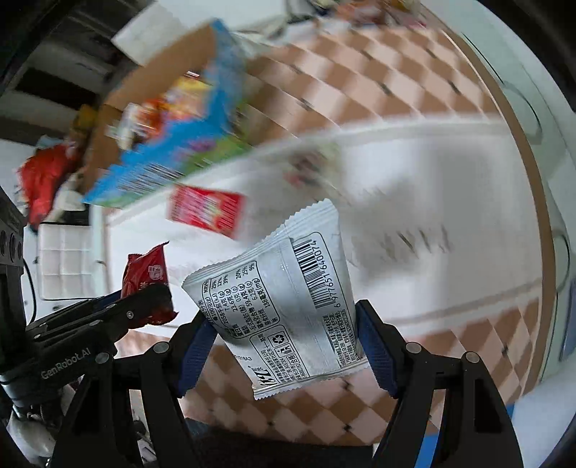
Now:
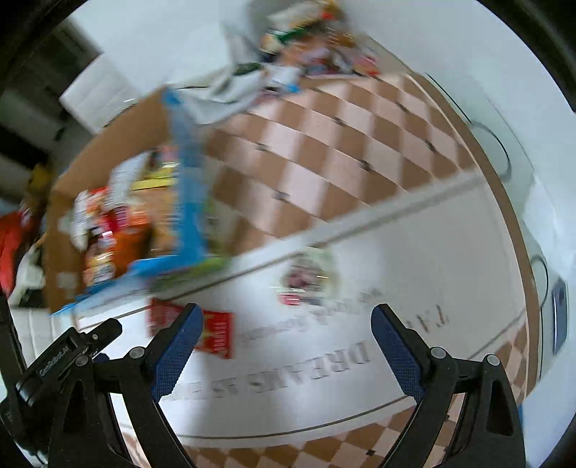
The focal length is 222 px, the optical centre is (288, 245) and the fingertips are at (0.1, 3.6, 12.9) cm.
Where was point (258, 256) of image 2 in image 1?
[275, 146]
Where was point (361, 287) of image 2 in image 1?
[365, 185]
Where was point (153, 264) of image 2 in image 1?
[180, 130]
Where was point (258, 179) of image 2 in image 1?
[288, 92]
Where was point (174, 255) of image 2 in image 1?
[199, 120]
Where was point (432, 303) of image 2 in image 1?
[437, 222]
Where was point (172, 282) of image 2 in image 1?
[198, 164]
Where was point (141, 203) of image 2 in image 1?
[182, 105]
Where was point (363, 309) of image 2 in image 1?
[364, 205]
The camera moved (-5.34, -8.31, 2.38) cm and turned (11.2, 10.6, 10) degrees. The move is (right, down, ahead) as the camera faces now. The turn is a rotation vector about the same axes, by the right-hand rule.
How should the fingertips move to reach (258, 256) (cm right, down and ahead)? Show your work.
In image 1: (275, 146)
Lens distortion: too large to triangulate
Estimated depth ~ 28.2 cm
Right of the camera = (x - centre x) * depth / focal length = (258 - 288) * 28.2 / 222 = -3.8 cm
Down from the camera = (y - centre y) * depth / focal length = (256 - 245) * 28.2 / 222 = 1.4 cm
Offset = (right, down, depth) - fingertips = (-3.8, 1.4, 28.2) - (0.1, 3.6, 12.9) = (-3.9, -2.2, 15.3) cm
Is that point where the fingertips would close? no
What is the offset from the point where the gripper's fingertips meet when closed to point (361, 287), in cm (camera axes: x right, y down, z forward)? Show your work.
In image 1: (365, 185)
Lens distortion: too large to triangulate
Estimated depth ~ 25.6 cm
Right of the camera ~ 8.9 cm
Down from the camera ~ 5.1 cm
Offset = (right, down, depth) - fingertips = (8.9, 5.1, 25.6) - (0.1, 3.6, 12.9) = (8.8, 1.5, 12.7) cm
Is that point where the fingertips would close? no
